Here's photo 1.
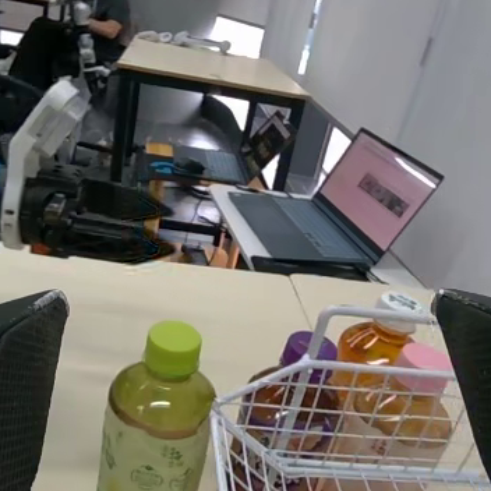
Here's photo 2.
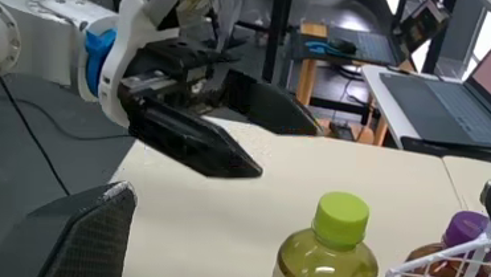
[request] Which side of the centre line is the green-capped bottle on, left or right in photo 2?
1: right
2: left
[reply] 1
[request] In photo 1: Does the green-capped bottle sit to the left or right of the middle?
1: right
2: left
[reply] 2
